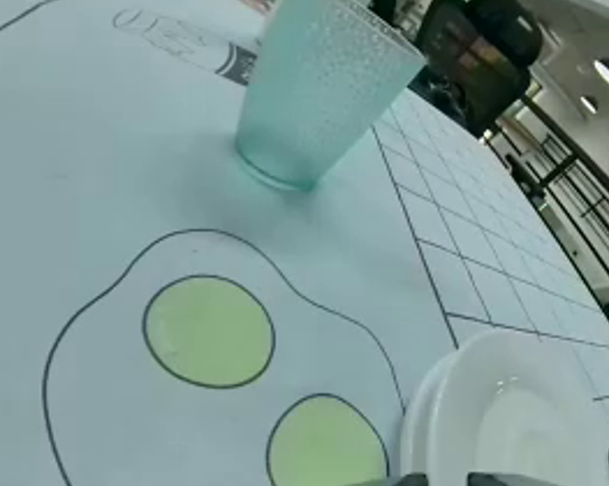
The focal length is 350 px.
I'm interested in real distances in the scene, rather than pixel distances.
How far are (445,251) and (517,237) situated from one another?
0.678ft

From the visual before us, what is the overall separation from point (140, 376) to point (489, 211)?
40.5 cm

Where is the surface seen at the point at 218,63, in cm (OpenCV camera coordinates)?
(-7.5, -14.3, 29.1)

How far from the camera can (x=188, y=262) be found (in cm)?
14.8

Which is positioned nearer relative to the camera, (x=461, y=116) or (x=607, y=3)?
(x=461, y=116)

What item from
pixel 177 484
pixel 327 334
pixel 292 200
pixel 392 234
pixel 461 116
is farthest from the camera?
pixel 461 116

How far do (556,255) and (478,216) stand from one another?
0.733 feet

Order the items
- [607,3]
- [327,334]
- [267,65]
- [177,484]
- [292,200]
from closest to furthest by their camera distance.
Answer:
[177,484]
[327,334]
[267,65]
[292,200]
[607,3]

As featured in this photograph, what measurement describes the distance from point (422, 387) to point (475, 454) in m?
0.04

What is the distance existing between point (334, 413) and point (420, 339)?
0.235ft

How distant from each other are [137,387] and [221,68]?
257 mm

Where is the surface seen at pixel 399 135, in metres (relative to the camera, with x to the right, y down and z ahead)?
(0.105, -0.130, 0.404)

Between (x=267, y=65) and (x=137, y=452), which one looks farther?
(x=267, y=65)

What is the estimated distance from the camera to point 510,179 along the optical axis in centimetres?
63.0

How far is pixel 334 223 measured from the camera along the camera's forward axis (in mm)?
212

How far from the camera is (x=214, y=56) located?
29.8 centimetres

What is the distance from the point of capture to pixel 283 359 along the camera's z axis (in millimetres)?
133

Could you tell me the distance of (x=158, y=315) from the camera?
12.6 centimetres

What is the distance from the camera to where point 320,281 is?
173 millimetres

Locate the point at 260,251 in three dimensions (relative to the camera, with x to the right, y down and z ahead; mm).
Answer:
(-20, 4, 170)

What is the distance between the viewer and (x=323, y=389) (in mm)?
130

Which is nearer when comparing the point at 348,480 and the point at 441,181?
the point at 348,480

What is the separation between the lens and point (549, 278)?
355 millimetres
